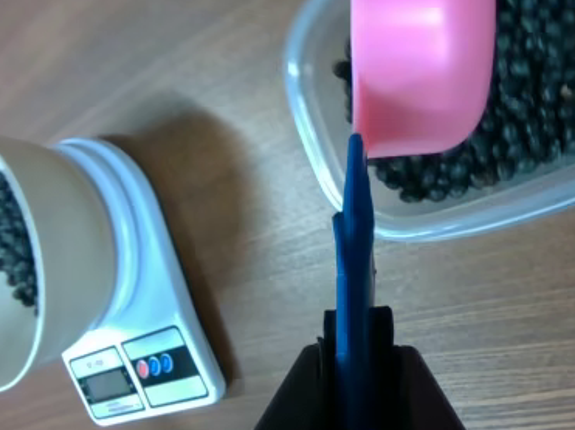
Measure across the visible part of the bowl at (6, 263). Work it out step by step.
Real size ≈ 15.8 cm
Edge pixels: (6, 138), (6, 389)
Size in pixels = 389 − 138 = 251 px
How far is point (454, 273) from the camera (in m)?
0.275
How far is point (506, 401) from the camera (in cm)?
26.9
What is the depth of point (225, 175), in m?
0.340
